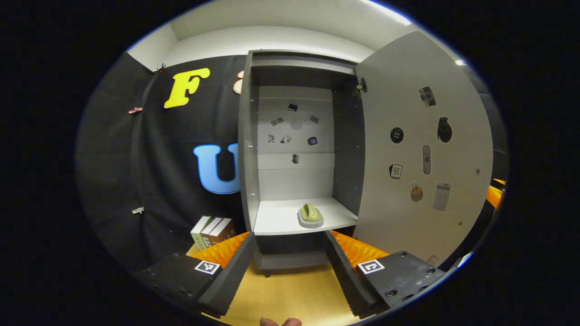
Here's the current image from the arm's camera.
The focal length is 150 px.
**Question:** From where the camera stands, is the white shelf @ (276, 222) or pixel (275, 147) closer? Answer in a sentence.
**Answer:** Comparing the white shelf @ (276, 222) and pixel (275, 147), the smaller distance from the camera belongs to the white shelf @ (276, 222).

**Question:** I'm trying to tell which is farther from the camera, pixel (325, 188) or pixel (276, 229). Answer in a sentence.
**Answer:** Between pixel (325, 188) and pixel (276, 229), the more distant from the lens is pixel (325, 188).

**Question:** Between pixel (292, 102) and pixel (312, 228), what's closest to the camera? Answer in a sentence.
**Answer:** Of pixel (292, 102) and pixel (312, 228), the one in front from the camera's view is pixel (312, 228).

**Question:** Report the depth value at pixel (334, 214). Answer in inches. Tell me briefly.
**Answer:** The depth of pixel (334, 214) is 19.7 inches.

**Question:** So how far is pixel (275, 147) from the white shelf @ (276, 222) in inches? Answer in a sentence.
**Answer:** distance from pixel (275, 147) to the white shelf @ (276, 222) is roughly 14.9 inches

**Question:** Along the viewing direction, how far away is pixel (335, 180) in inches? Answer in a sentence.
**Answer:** The estimated depth of pixel (335, 180) from the camera is 26.9 inches.

